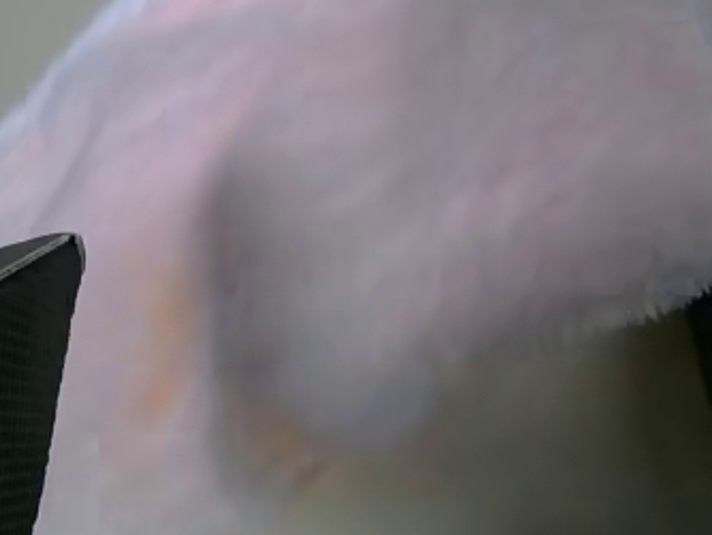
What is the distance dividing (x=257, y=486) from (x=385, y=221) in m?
0.051

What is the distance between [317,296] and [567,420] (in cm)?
3.1

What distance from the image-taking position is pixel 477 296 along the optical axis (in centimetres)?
8.8

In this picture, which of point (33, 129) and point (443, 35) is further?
point (33, 129)

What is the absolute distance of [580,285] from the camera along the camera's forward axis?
82 millimetres

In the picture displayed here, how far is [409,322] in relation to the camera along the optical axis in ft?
0.305

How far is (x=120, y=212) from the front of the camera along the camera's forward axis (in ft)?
0.437

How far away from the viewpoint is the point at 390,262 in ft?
0.301

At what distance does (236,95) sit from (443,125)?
0.040 m

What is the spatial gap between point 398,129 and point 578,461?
4.1 centimetres

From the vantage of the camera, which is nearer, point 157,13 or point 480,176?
point 480,176

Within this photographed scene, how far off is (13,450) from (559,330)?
55 millimetres

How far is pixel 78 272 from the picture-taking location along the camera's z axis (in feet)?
0.312

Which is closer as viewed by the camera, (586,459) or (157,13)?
(586,459)

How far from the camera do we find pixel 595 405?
0.094 metres

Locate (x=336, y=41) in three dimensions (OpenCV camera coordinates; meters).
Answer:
(-0.002, -0.028, 0.103)

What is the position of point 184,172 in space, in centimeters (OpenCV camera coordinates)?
(-2.5, -1.4, 12.2)

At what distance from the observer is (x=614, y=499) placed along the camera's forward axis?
0.309 feet

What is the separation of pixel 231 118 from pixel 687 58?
62mm

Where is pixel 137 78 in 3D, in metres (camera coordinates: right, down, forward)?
(-0.035, -0.031, 0.133)

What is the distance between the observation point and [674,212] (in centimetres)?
7.7
